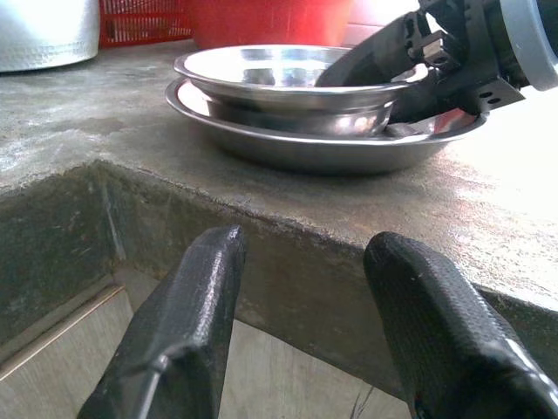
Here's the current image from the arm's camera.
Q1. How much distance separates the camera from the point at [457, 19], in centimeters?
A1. 16.5 cm.

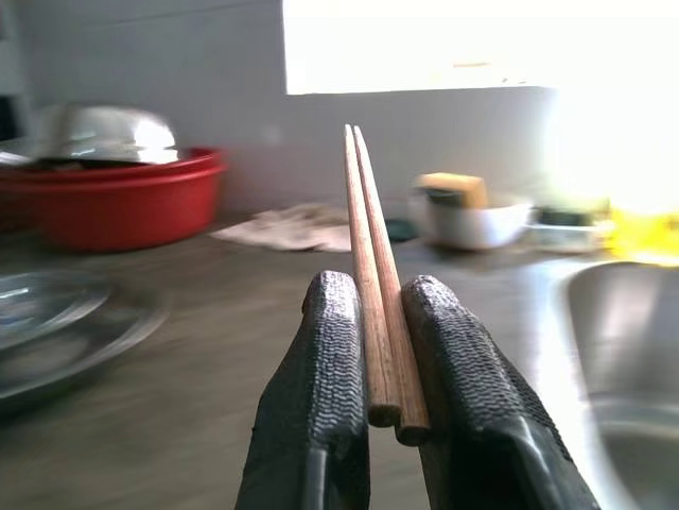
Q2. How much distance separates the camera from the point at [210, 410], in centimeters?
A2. 24.3 cm.

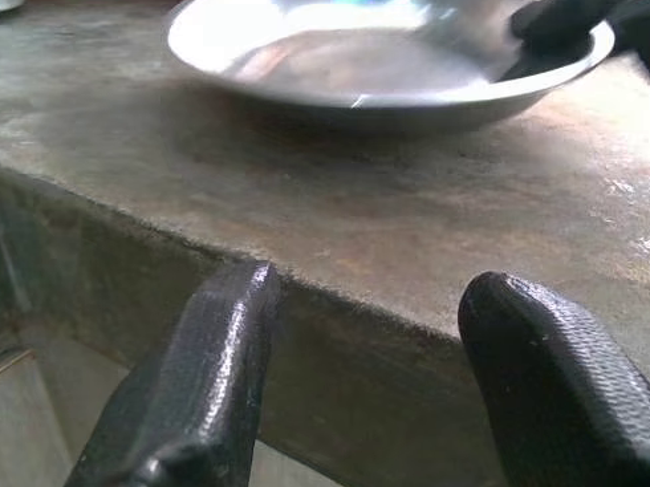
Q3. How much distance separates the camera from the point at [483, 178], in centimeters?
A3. 19.9 cm.

